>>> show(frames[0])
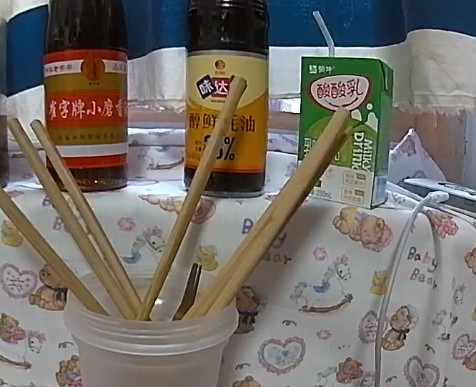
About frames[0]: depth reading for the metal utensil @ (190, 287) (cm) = 26.3
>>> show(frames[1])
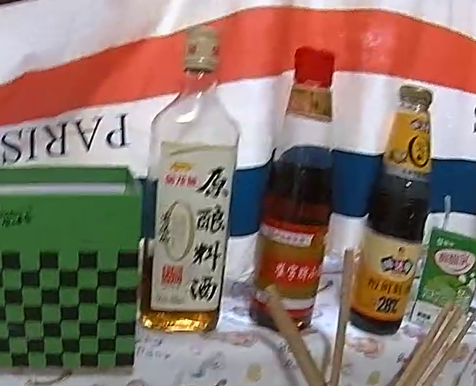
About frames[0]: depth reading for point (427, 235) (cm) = 31.0
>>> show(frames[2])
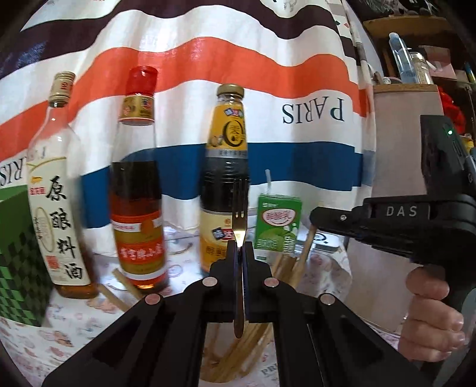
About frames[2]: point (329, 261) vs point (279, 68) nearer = point (279, 68)
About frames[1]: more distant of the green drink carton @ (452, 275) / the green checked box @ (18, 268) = green drink carton
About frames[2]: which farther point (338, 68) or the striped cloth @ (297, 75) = striped cloth @ (297, 75)
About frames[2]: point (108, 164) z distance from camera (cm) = 15.8
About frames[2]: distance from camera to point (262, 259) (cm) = 27.1
